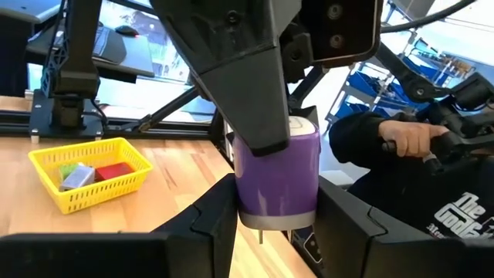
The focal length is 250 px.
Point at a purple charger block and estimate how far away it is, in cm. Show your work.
Position in the image: (276, 177)
Edge pixels: (235, 173), (317, 173)
Size in pixels = 317 - 235 = 82 px
Actual size: about 2.7 cm
Distance from the camera = focal length * actual size / size in pixels = 250 * 2.7 / 82 = 8.2 cm
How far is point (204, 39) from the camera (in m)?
0.084
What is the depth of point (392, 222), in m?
0.065
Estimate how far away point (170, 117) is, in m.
0.741
